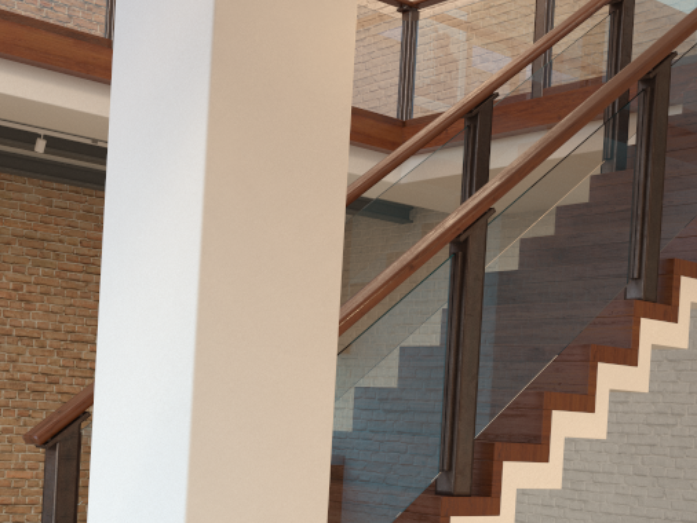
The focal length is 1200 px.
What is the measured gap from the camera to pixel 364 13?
339 inches

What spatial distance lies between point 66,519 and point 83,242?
6491mm

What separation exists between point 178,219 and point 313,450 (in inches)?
26.3

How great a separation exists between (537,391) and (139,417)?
73.8 inches

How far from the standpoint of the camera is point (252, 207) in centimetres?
292

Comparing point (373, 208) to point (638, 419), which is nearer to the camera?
point (373, 208)

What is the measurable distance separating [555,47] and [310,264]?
5.23m

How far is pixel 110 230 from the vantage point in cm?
311

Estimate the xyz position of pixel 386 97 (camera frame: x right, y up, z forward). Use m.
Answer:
(0.25, 1.13, 8.71)

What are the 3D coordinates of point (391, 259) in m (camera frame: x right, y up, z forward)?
(0.18, 0.00, 5.18)

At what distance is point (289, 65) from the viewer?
3.02 metres

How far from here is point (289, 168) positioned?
300 cm

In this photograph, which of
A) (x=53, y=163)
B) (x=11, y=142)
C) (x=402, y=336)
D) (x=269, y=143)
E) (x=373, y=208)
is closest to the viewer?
(x=269, y=143)

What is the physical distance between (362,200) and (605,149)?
5.66m

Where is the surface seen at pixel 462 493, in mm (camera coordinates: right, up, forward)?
(385, -782, 4032)

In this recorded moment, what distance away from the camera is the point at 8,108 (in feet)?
23.1

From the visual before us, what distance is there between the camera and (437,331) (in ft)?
13.3

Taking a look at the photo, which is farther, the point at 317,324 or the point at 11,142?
the point at 11,142

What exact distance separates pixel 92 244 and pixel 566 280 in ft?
21.5

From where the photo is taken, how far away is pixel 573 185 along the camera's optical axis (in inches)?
180

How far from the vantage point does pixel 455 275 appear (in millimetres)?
4113

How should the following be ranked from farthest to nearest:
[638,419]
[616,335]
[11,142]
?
[638,419] > [11,142] > [616,335]

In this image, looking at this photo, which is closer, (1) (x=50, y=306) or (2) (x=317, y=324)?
(2) (x=317, y=324)
